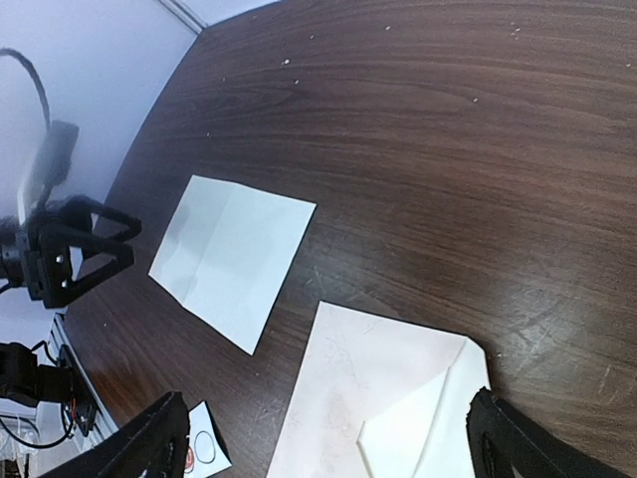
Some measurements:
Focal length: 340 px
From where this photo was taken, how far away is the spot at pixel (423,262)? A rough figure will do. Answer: 22 centimeters
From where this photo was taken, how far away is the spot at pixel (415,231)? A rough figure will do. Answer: 23 centimeters
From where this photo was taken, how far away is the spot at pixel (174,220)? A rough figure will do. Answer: 39 centimeters
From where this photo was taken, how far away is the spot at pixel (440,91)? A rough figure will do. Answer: 26 centimeters
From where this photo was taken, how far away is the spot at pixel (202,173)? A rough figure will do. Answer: 40 centimeters
